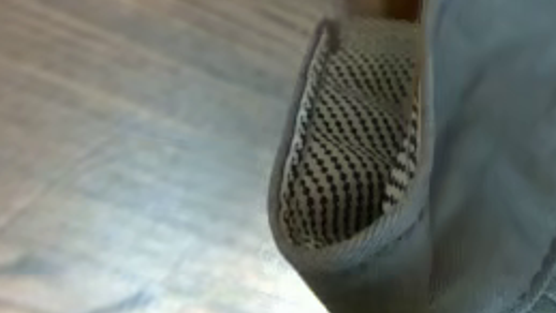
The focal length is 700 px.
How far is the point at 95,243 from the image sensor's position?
0.243 meters

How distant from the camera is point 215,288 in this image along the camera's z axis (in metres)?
0.246

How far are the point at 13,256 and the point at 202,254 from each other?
0.203 ft

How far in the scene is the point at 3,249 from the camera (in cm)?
24.8

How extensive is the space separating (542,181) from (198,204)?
0.360 feet

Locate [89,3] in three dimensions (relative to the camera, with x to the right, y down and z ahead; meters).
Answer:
(-0.053, -0.044, 0.209)

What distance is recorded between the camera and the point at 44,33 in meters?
0.214

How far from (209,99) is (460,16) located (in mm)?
83

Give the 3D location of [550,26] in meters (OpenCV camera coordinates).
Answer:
(0.068, -0.033, 0.165)

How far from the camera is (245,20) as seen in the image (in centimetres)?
20.5

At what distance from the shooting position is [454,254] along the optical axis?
18.4cm

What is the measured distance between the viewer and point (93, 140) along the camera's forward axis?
8.95 inches

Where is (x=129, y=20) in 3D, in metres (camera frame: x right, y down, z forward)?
(-0.042, -0.040, 0.209)

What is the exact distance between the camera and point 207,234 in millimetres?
237

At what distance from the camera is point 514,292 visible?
0.187m
